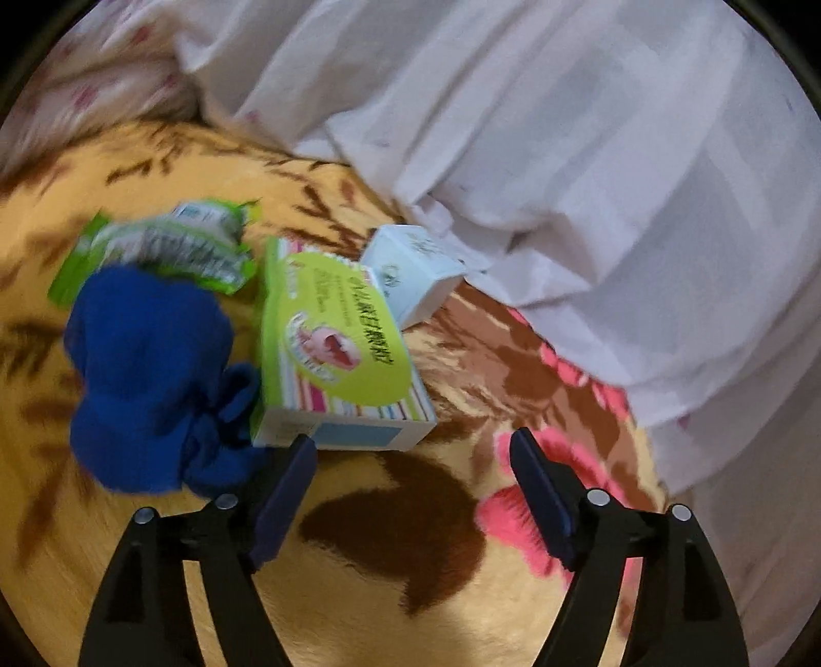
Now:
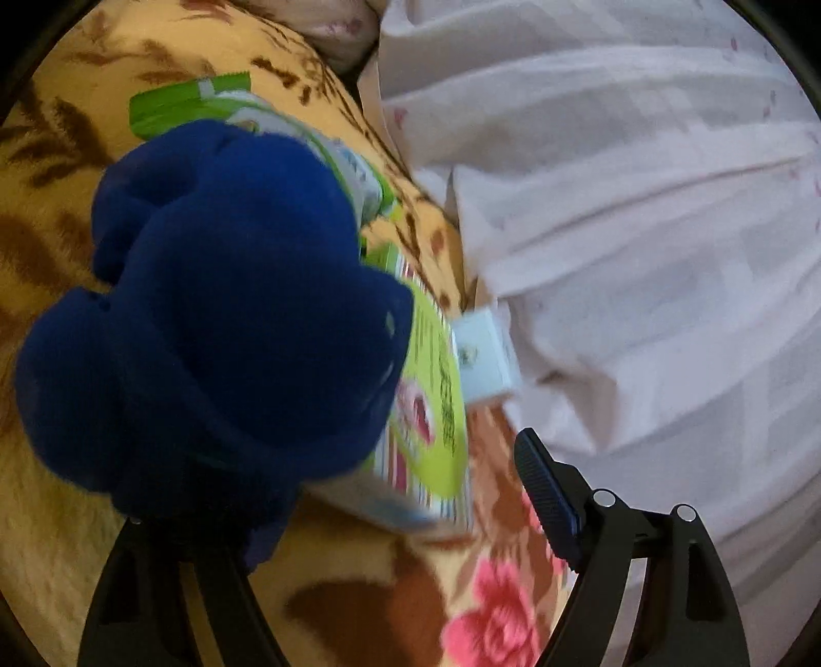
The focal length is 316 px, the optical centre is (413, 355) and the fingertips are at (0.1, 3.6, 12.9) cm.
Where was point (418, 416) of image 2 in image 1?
[333, 350]
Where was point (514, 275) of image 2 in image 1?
[419, 176]
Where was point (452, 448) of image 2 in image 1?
[388, 360]
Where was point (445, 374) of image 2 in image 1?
[364, 305]
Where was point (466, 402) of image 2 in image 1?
[401, 315]
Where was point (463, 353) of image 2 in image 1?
[385, 275]
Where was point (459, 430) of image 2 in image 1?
[394, 342]
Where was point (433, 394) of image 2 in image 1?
[351, 326]
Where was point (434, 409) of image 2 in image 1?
[354, 338]
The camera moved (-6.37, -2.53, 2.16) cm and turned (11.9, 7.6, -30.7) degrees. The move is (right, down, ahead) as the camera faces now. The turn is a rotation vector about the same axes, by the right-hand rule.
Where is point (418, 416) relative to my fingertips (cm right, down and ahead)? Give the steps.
Same point in image 1: (333, 350)
Lens distortion: small
Without the rotation = (333, 350) rotated by (-11.9, -7.6, 30.7) degrees = (285, 361)
Disparity in x = 285 - 418 = -133 px
Pixels from centre = 285 - 413 = -128 px
Depth = (focal length * move right - pixels from centre * move ahead) / disparity = (316 * (-6.37) - (-128) * 2.16) / (-133) = (-2012.92 - (-276.48)) / (-133) = -1736.44 / (-133) = 13.1 cm
Right of the camera = (x - centre x) * depth / focal length = (418 - 413) * 13.1 / 316 = 0.2 cm
Down from the camera = (y - centre y) * depth / focal length = (416 - 355) * 13.1 / 316 = 2.5 cm
Offset = (right, down, depth) - fingertips = (0.2, 2.5, 13.1) - (0.1, 3.6, 12.9) = (0.1, -1.1, 0.2) cm
Is that point where the fingertips would close? maybe
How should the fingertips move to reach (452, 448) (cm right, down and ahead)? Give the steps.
Same point in image 1: (388, 360)
Lens distortion: small
Without the rotation = (388, 360) rotated by (-11.9, -7.6, 30.7) degrees = (329, 399)
Disparity in x = 329 - 452 = -123 px
Pixels from centre = 329 - 413 = -84 px
Depth = (focal length * move right - pixels from centre * move ahead) / disparity = (316 * (-6.37) - (-84) * 2.16) / (-123) = (-2012.92 - (-181.44)) / (-123) = -1831.48 / (-123) = 14.9 cm
Right of the camera = (x - centre x) * depth / focal length = (452 - 413) * 14.9 / 316 = 1.8 cm
Down from the camera = (y - centre y) * depth / focal length = (448 - 355) * 14.9 / 316 = 4.4 cm
Offset = (right, down, depth) - fingertips = (1.8, 4.4, 14.9) - (0.1, 3.6, 12.9) = (1.7, 0.8, 2.0) cm
Is that point where the fingertips would close? no
